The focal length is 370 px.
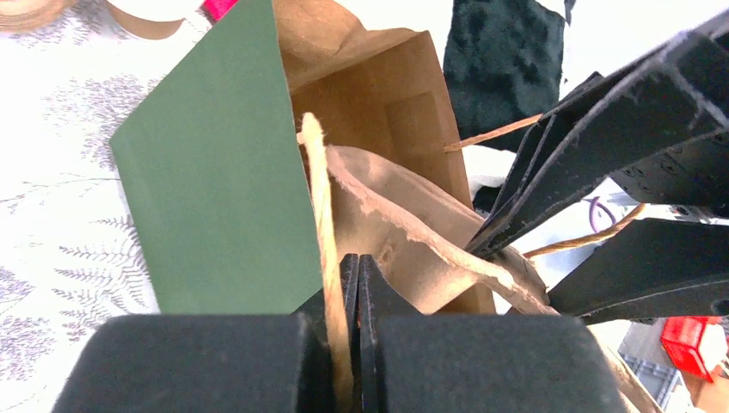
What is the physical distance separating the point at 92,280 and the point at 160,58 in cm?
22.3

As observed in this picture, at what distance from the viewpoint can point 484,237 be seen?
15.9 cm

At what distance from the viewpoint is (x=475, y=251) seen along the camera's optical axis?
16.3 cm

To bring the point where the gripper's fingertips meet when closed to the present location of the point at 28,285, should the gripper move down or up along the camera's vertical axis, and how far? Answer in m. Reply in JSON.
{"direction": "down", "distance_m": 0.045}

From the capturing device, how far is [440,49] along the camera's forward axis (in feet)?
1.133

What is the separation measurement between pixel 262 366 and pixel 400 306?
6.2cm

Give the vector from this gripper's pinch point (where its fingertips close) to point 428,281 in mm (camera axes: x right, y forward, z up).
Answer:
(27, -1, -10)

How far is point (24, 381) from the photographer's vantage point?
0.312m

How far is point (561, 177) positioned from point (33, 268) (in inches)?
16.00

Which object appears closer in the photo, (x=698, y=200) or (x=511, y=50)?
(x=698, y=200)

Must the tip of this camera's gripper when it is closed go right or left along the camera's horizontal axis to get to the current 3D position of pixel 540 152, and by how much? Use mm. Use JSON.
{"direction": "right", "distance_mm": 73}

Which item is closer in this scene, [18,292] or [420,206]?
[420,206]

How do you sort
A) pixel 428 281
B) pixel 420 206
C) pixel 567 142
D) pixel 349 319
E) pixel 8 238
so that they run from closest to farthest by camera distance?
pixel 349 319
pixel 567 142
pixel 428 281
pixel 420 206
pixel 8 238

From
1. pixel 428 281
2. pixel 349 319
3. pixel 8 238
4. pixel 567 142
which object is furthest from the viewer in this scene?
pixel 8 238

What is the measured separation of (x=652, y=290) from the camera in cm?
12.4

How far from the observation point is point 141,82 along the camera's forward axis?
35.8 cm

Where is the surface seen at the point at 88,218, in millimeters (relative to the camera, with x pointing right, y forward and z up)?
(-255, 336, -7)

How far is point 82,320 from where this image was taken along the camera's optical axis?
1.091 feet

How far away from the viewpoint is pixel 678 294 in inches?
4.69

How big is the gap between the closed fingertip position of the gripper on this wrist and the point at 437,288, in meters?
0.033

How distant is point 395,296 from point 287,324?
6.5cm

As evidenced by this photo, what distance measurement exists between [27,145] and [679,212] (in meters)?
0.454

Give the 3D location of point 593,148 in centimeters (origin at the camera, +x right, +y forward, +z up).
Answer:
(6.8, 11.0, 1.9)

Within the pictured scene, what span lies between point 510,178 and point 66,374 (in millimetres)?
403

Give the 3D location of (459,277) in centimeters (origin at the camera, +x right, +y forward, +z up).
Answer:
(3.7, 14.5, -2.6)

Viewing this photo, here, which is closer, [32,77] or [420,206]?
[420,206]

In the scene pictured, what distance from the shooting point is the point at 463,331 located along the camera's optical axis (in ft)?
0.110
